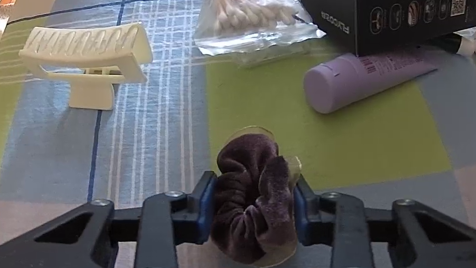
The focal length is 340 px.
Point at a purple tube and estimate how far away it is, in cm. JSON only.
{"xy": [356, 81], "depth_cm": 19.6}
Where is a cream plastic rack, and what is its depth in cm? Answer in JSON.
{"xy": [88, 54], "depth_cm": 18.4}
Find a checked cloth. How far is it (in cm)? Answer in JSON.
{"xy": [80, 154], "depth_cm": 19.2}
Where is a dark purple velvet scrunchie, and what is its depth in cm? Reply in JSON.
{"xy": [252, 199], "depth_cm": 13.9}
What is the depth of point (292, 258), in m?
0.158
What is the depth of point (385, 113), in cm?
21.1
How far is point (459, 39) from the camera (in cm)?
23.6
